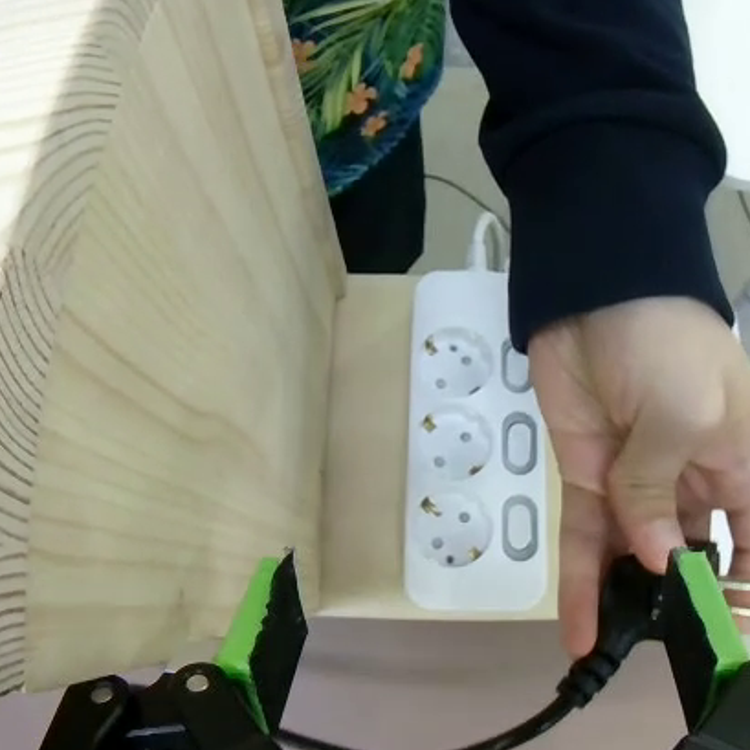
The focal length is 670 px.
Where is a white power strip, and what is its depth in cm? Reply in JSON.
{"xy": [477, 530], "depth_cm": 31.5}
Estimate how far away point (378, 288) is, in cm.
39.8
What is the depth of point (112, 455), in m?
0.115
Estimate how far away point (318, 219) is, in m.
0.318
